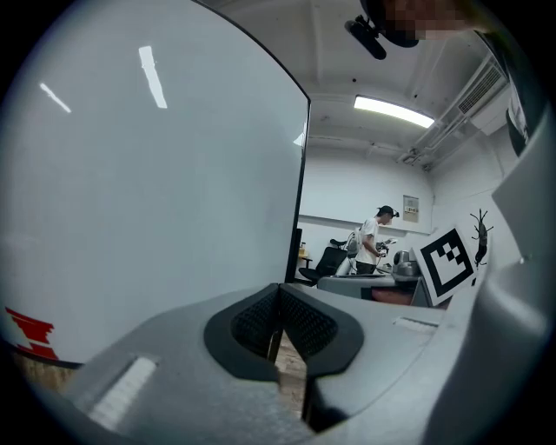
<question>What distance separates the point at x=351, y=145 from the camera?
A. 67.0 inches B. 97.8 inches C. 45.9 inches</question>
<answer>B. 97.8 inches</answer>
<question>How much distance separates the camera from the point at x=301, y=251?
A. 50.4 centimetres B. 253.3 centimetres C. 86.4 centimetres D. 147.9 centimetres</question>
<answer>B. 253.3 centimetres</answer>
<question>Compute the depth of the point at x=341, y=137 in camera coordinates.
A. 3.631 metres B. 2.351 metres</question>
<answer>B. 2.351 metres</answer>
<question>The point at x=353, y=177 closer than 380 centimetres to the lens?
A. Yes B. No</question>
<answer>A. Yes</answer>
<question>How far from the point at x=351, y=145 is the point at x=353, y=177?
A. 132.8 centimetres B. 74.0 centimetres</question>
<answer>B. 74.0 centimetres</answer>
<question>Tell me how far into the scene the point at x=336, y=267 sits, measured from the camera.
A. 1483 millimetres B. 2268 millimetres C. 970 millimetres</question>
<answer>B. 2268 millimetres</answer>
